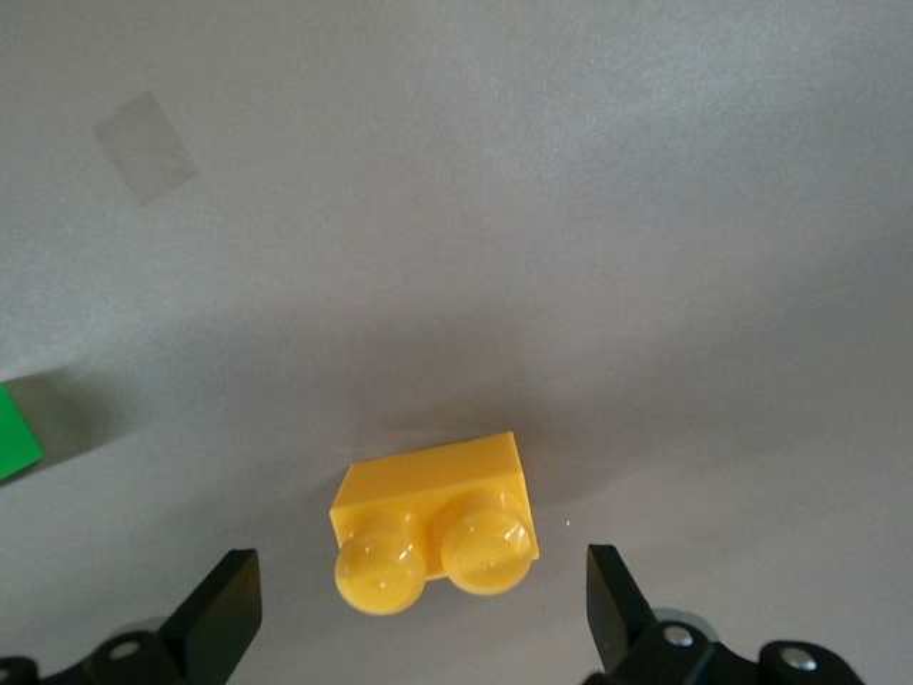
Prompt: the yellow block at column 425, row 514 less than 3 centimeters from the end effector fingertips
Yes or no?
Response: Yes.

